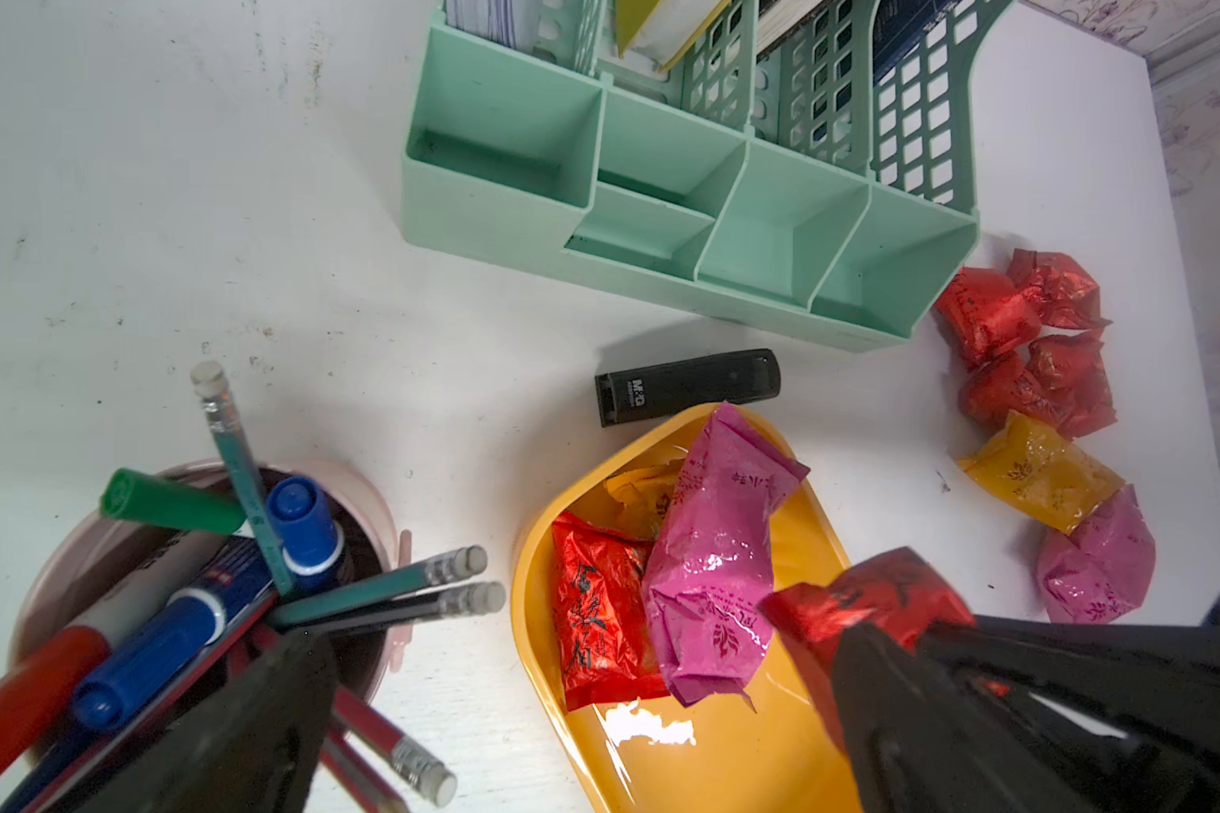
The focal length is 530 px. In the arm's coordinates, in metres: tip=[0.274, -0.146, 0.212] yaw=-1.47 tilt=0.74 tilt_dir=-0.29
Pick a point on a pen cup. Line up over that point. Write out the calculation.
Pen cup: pixel (101, 552)
Where the gripper would land: (462, 530)
Error right in the image ≈ -0.119 m
Error up in the image ≈ 0.007 m (measured parallel to the ground, though from here the point appears below the landing spot)
Image right, in the arm's axes = (cos(yaw), sin(yaw)) = (cos(-1.47), sin(-1.47)) = (0.101, -0.995)
Image up, in the arm's axes = (-sin(yaw), cos(yaw)) = (0.995, 0.101)
Move = error right × image right + error up × image up = -0.119 × (0.101, -0.995) + 0.007 × (0.995, 0.101) = (-0.005, 0.119) m
New position = tip + move = (0.274, -0.146) + (-0.005, 0.119) = (0.269, -0.027) m
Length of the move = √((-0.005)² + 0.119²) = 0.119 m
Lined up to begin with (within 0.02 m)? 0.119 ≥ 0.02, so no
